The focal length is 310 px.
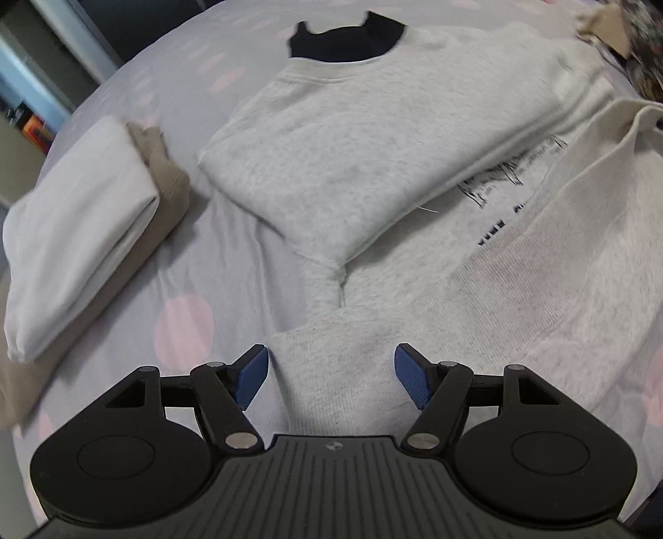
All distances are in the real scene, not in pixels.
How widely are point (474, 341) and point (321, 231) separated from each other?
0.114 metres

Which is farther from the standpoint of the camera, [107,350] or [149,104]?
[149,104]

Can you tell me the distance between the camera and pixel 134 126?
0.331 meters

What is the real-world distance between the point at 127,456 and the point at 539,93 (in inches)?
12.78

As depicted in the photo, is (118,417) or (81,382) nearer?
(118,417)

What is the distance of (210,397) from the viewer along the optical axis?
74mm

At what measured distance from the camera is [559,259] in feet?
0.519

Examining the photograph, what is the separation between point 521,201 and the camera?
0.654 feet

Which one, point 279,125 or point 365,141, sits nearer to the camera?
point 365,141

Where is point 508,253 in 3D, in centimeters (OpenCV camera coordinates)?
(10.8, -1.5, 16.9)

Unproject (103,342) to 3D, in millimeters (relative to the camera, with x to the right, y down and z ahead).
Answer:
(-239, 67, 254)

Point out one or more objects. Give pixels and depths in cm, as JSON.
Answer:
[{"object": "sheet", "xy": [207, 290], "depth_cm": 24.1}, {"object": "folded white garment", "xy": [79, 232], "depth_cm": 21.3}, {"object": "light grey sweatshirt", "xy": [332, 137], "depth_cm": 22.5}]

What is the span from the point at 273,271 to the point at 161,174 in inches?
5.73

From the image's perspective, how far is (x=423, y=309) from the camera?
18.1cm

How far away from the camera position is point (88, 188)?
0.741 feet

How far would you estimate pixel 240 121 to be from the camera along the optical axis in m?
0.280

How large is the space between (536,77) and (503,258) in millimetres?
188

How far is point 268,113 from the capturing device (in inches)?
11.00
